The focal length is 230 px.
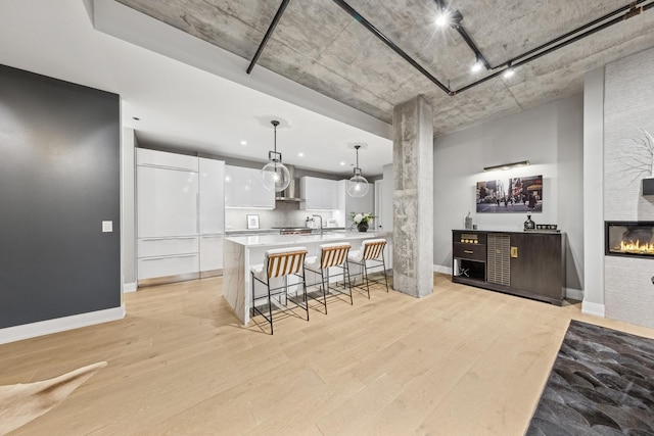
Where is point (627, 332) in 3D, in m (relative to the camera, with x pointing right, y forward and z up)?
(3.31, 2.50, -1.26)

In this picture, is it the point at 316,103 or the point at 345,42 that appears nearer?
the point at 345,42

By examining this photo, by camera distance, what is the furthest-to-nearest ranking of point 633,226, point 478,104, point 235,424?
1. point 478,104
2. point 633,226
3. point 235,424

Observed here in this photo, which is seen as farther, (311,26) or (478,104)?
(478,104)

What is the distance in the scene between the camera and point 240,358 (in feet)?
6.83

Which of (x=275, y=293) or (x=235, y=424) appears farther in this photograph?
(x=275, y=293)

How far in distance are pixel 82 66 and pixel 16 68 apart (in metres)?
0.71

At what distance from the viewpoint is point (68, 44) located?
2.09m

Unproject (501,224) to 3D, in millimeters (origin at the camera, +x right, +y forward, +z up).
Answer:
(3287, 4297, -116)

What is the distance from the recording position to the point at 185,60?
231 centimetres

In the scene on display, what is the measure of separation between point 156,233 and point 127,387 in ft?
10.1

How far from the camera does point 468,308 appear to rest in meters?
3.16

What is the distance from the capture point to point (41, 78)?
251cm

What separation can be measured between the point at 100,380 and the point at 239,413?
1.26 m

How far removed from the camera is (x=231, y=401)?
62.9 inches

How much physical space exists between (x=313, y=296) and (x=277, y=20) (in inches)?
135

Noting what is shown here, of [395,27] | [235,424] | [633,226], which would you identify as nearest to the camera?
[235,424]

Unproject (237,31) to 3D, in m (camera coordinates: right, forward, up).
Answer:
(-0.91, 2.32, 1.91)

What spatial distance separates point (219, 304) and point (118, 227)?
1.66 metres

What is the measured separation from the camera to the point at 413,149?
142 inches

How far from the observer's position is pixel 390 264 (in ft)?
16.5

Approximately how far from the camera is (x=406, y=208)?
3.71 meters

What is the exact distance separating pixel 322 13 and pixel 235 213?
15.7ft
